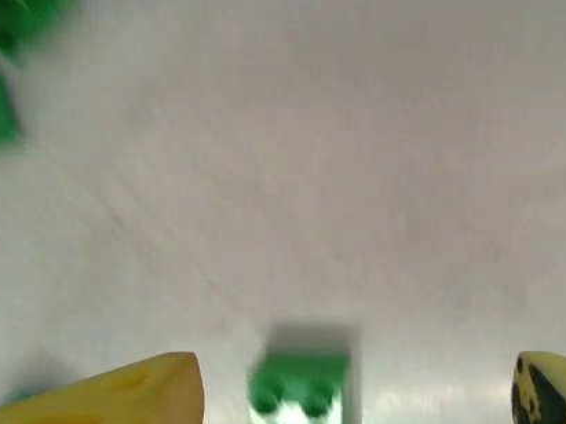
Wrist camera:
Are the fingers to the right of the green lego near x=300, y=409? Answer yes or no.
Yes
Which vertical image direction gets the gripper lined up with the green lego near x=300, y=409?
down
